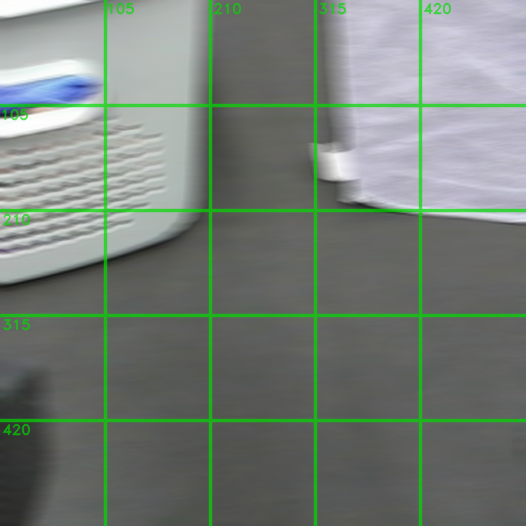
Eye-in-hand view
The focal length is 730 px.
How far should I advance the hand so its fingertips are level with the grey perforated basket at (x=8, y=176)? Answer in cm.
24.1
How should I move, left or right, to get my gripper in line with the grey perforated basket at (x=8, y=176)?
left
